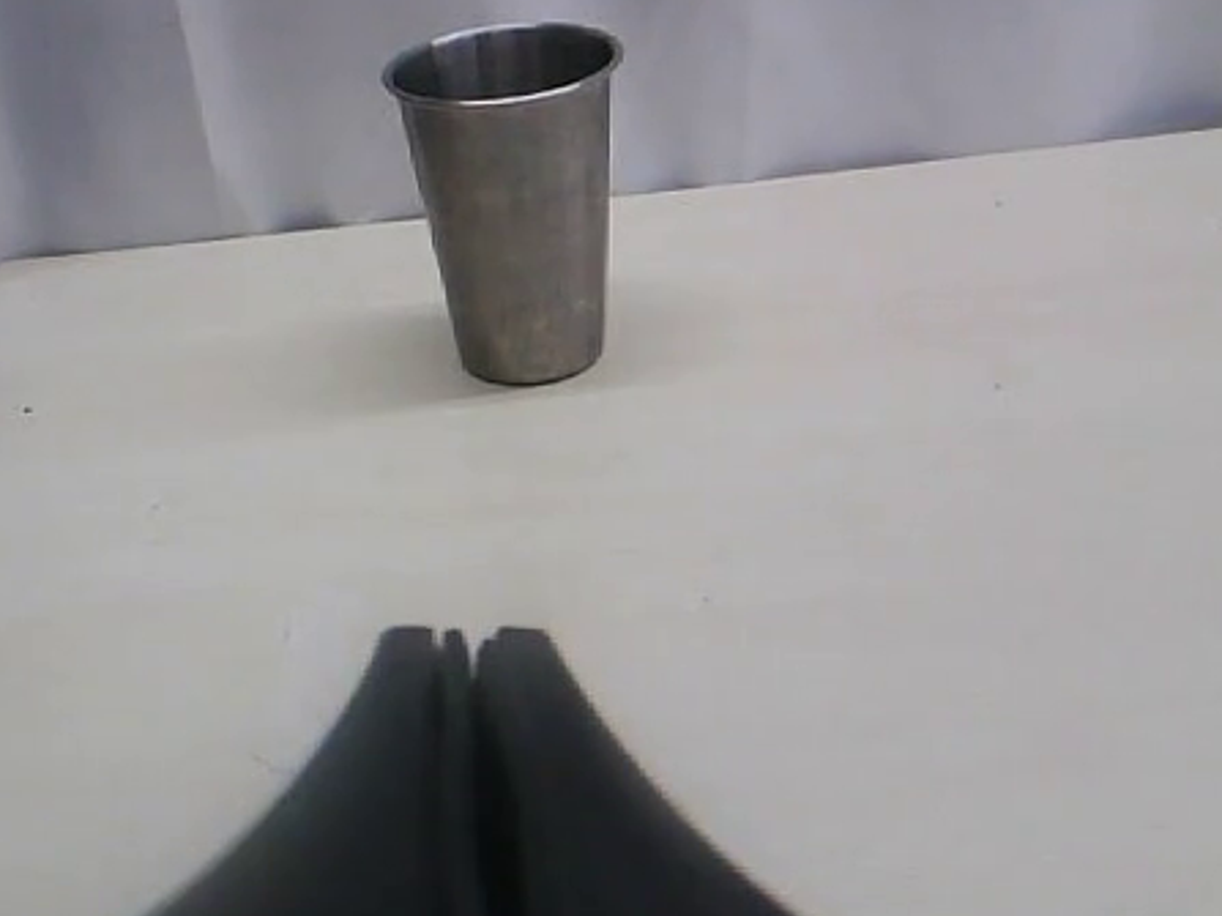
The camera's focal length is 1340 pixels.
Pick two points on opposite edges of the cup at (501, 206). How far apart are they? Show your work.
True size ≈ 14.3 cm
Opposite edges: (501, 25), (501, 384)
Size in the image = 384 - 25 = 359 px
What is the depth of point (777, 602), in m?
0.411
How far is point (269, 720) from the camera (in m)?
0.393
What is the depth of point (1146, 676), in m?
0.369
